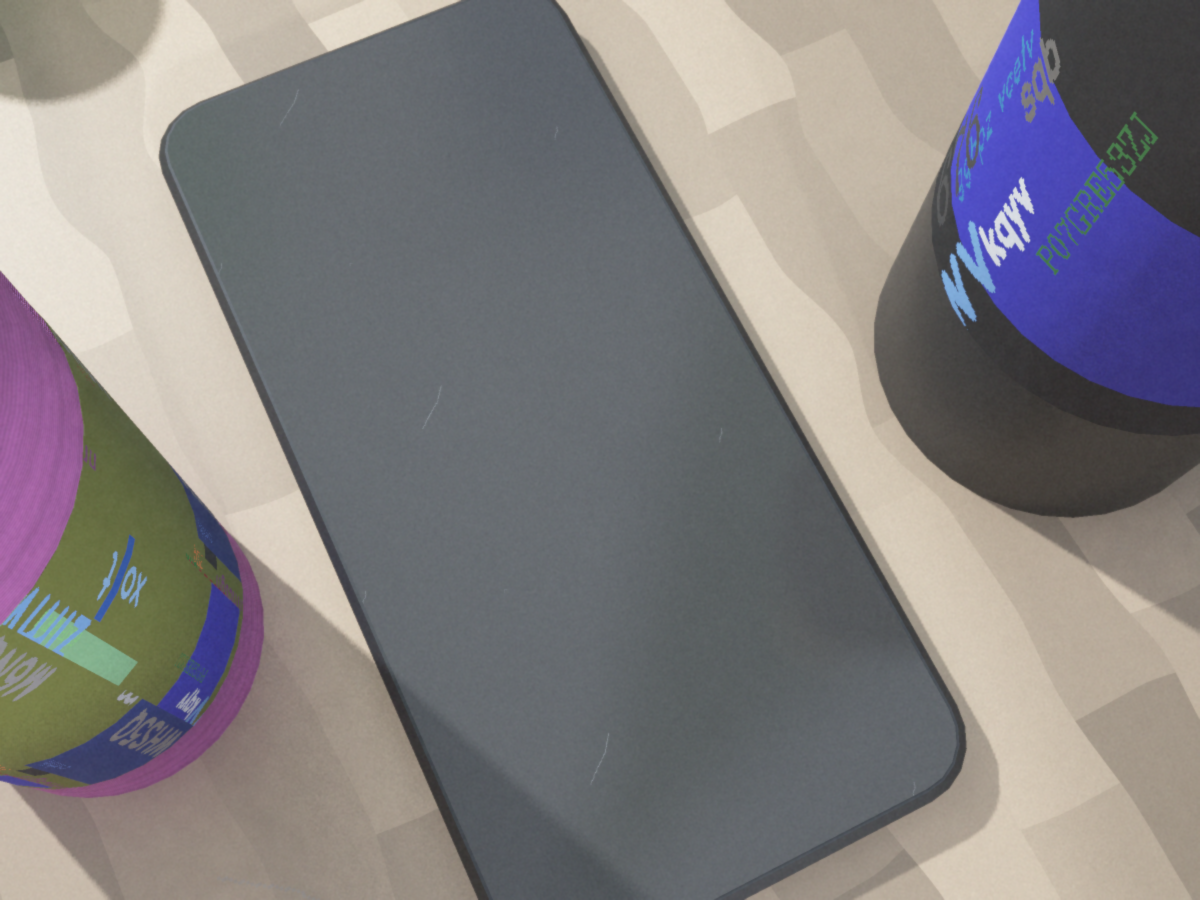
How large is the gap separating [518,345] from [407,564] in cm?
4.0

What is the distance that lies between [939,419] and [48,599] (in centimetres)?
13.5

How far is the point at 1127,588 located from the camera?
0.22 m

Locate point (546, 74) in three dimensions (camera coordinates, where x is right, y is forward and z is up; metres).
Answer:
(-0.009, 0.241, 0.066)

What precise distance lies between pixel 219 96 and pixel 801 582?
0.425 feet

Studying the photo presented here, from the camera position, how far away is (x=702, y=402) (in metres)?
0.22

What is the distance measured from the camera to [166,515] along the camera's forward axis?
0.539ft

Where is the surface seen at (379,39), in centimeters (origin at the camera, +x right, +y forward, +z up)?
(-3.9, 24.2, 7.2)

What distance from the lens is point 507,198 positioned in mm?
233

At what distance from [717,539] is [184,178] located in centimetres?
10.9

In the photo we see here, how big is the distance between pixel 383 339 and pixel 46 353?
0.10 meters

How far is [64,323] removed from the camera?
232mm

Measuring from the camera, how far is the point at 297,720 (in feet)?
0.69

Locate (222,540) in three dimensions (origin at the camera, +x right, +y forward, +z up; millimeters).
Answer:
(-54, 197, -13)

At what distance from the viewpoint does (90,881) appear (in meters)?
0.20

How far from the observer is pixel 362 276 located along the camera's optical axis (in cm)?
22.7

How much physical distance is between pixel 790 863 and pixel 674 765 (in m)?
0.02

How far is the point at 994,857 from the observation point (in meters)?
0.21

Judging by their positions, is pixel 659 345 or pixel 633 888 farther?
pixel 659 345
